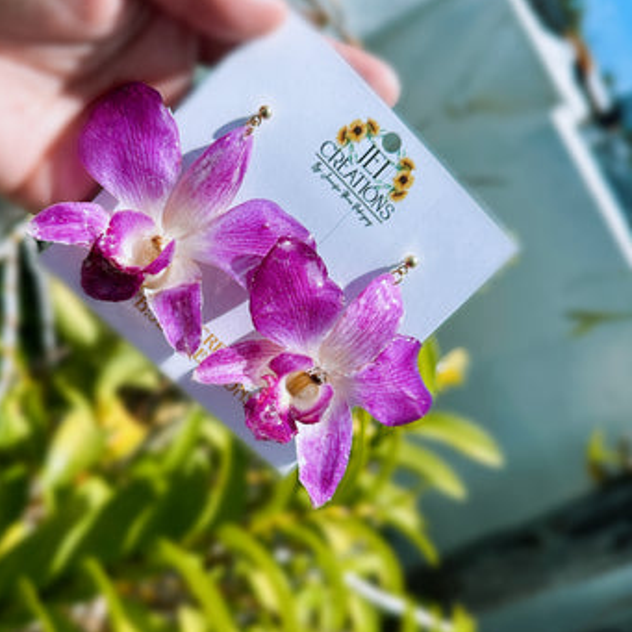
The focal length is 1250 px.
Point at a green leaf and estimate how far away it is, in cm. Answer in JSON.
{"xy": [208, 605], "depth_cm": 55.0}
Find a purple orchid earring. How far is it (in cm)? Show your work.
Position in the image: (164, 212)
Edges: (93, 108), (201, 334)
Apparent size = √((201 − 93)² + (334 − 108)²) = 250 px
Physical size ≈ 7.1 cm
Depth = focal length × physical size ÷ apparent size = 1250 × 7.1 ÷ 250 = 35.5 cm
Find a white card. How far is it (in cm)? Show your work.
Position in the image: (321, 202)
Edges: (125, 336), (414, 136)
Apparent size = √((414 − 125)² + (336 − 136)²) = 351 px
Physical size ≈ 9.9 cm
Depth = focal length × physical size ÷ apparent size = 1250 × 9.9 ÷ 351 = 35.3 cm
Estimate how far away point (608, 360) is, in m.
0.939
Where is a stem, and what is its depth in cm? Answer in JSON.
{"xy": [447, 629], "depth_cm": 68.7}
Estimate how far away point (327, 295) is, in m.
0.349
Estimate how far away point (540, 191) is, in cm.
93.0
